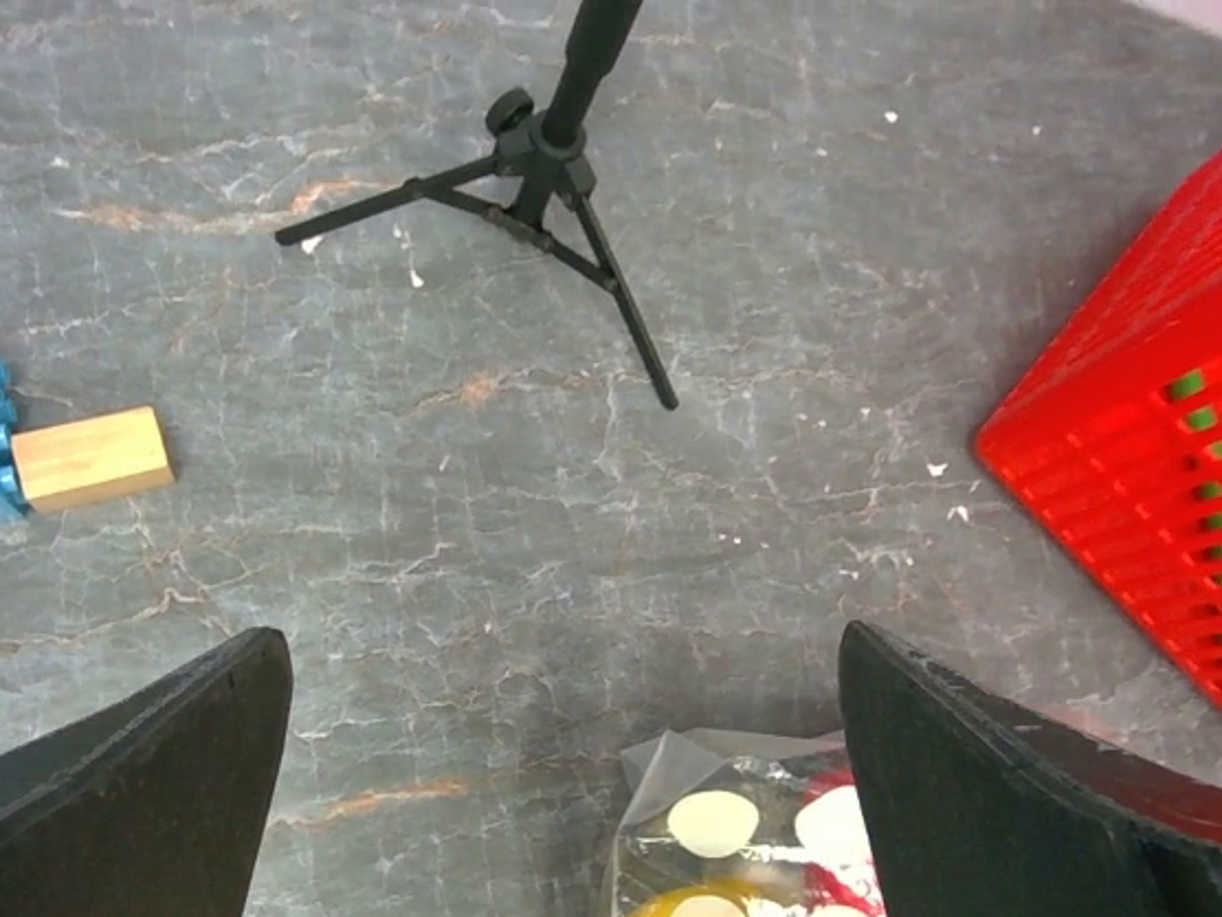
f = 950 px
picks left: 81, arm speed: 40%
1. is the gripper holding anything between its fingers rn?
No, the gap between the fingers is empty.
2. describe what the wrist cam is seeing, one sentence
Two dark gripper fingers hang over a grey marbled surface with a black tripod stand, a red slotted plastic basket, a wooden block beside something blue, and a clear plastic package with colourful contents or print.
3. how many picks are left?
There are 81 picks left.
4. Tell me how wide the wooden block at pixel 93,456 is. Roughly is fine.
1 inch
